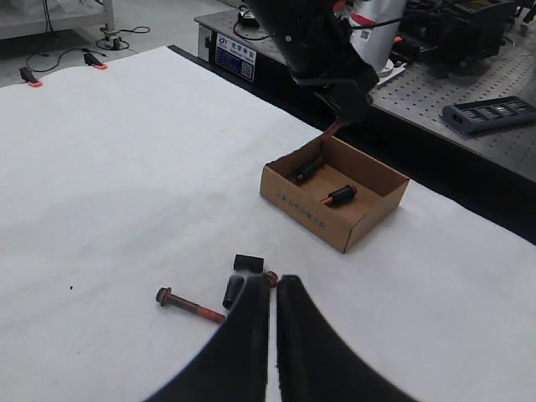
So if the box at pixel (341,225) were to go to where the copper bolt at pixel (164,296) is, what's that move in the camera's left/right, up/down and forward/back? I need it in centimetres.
Left: 19.6 cm, down: 6.4 cm, back: 8.1 cm
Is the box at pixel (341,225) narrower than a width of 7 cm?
Nope
